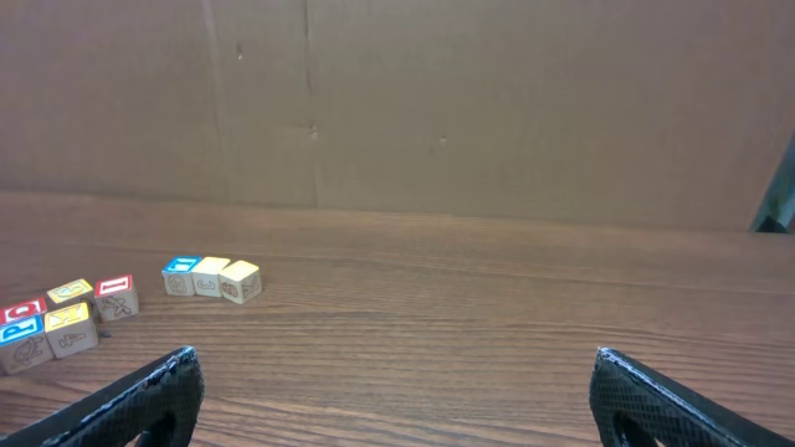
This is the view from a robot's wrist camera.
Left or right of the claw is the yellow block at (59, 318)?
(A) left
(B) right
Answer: A
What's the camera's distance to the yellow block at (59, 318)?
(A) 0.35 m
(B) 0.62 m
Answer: A
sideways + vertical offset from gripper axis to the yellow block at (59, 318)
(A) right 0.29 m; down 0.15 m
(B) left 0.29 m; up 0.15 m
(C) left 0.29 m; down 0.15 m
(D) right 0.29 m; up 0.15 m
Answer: C
